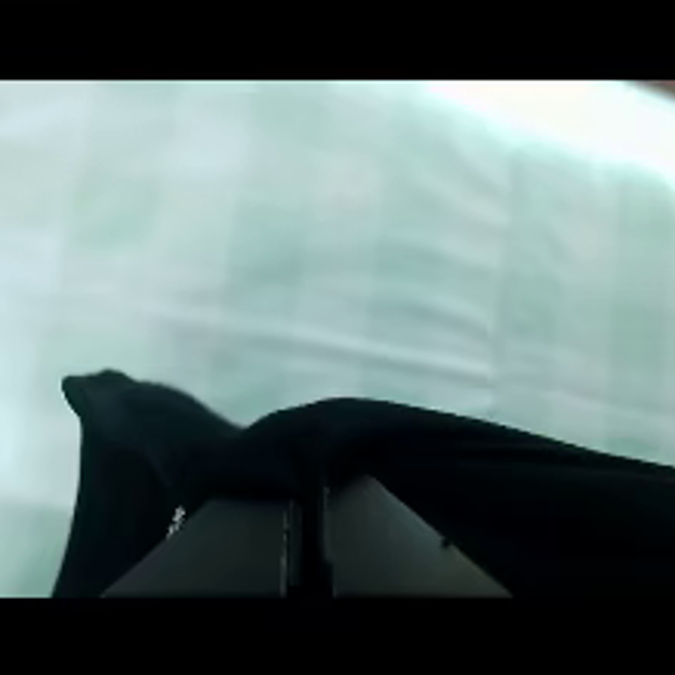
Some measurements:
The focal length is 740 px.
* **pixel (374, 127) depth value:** 15.7 in.
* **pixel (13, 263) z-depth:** 12.9 in.
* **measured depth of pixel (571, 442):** 16.2 in.
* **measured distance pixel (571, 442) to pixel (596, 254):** 4.4 in.
